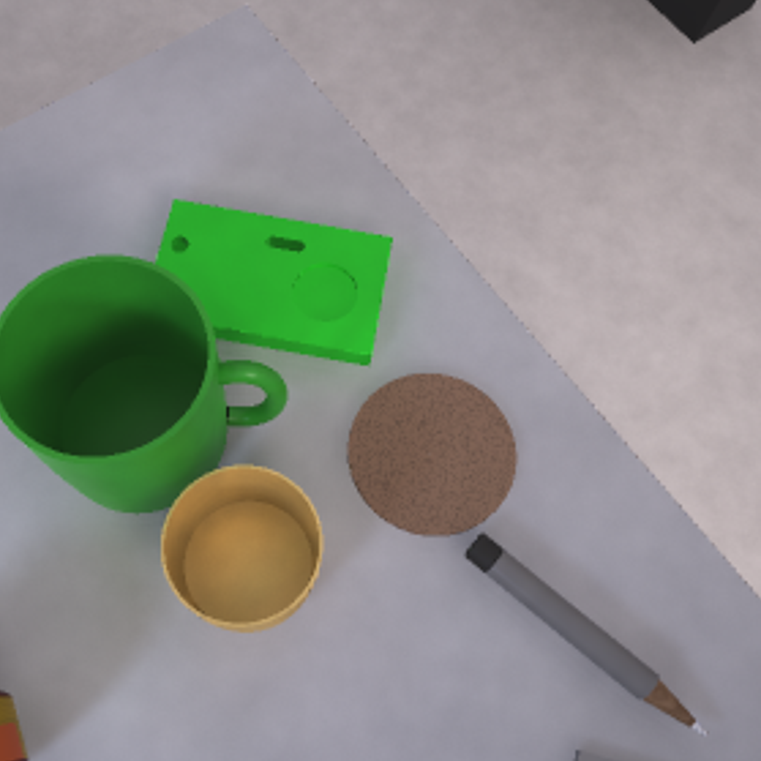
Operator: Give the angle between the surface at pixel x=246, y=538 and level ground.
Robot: 0 degrees
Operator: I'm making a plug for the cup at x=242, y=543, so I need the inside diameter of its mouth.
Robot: 0.066 meters
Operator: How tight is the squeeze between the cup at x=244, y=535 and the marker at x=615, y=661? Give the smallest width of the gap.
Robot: 0.071 meters
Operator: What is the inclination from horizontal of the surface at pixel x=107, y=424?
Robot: 0 degrees
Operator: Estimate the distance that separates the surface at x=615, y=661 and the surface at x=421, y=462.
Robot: 0.127 meters
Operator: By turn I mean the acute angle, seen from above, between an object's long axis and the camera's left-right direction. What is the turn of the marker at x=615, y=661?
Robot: 39 degrees
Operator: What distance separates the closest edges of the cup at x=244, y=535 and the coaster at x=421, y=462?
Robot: 0.033 meters
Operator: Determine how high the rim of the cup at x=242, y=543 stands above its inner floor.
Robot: 0.052 meters
